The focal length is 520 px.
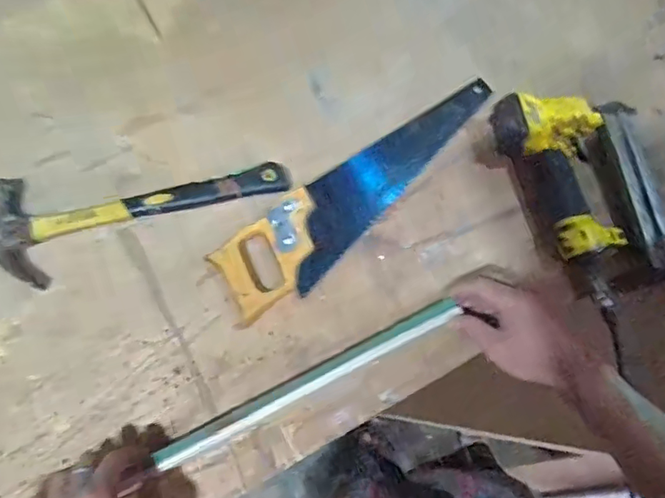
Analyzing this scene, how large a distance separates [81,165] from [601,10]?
2.249ft

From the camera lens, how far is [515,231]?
60.2cm

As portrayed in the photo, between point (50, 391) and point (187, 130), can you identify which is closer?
point (50, 391)

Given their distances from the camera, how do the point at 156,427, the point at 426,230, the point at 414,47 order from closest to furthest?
the point at 156,427, the point at 426,230, the point at 414,47

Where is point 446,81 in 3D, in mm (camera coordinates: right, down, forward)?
(150, -219, 675)

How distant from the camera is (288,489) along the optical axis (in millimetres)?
1247

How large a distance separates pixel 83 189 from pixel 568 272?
1.848 feet

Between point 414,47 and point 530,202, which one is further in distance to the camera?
point 414,47

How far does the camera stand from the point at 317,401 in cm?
55.2

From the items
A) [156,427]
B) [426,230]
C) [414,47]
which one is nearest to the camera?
[156,427]

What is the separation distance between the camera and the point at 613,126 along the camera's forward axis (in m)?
0.610

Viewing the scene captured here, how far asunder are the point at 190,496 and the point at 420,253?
35.3 centimetres

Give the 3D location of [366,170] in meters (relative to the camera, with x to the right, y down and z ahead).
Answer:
(0.041, -0.093, 0.611)

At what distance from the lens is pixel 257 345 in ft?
1.862

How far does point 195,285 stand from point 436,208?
29.1 centimetres

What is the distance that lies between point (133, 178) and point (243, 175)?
5.42 inches

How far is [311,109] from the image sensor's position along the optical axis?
0.674 metres

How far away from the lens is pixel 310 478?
1296mm

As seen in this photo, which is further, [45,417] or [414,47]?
[414,47]

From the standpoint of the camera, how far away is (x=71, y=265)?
0.582 metres

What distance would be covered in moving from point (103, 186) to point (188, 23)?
24.5 cm

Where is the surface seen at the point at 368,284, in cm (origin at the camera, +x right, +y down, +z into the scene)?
(4.0, 4.0, 58.3)

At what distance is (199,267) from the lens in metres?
0.583
